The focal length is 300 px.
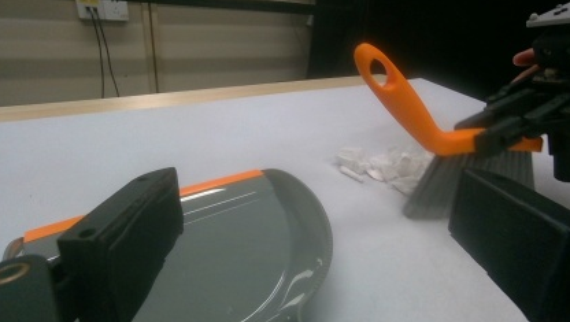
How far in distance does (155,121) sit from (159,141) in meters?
0.048

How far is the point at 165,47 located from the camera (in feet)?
4.435

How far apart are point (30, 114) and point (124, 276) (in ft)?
1.353

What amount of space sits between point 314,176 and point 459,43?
1027mm

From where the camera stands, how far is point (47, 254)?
0.176 meters

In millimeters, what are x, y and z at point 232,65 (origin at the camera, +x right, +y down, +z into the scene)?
(-282, -513, 1590)

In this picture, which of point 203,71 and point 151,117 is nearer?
point 151,117

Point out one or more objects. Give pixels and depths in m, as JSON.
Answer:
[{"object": "bristles", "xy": [435, 189], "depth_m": 0.263}, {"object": "dustpan", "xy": [256, 248], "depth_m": 0.208}]

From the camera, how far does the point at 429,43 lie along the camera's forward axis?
3.726 ft

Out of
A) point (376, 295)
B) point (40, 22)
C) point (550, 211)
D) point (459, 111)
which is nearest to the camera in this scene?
point (550, 211)

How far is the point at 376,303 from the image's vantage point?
0.186 meters

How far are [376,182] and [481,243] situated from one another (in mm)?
224

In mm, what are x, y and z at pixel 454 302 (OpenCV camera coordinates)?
(111, 93, 193)

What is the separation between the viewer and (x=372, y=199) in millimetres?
275

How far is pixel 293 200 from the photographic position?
0.239m

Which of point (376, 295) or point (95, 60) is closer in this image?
point (376, 295)

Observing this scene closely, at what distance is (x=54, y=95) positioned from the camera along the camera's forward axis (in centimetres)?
117.1

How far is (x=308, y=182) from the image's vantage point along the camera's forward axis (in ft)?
0.935
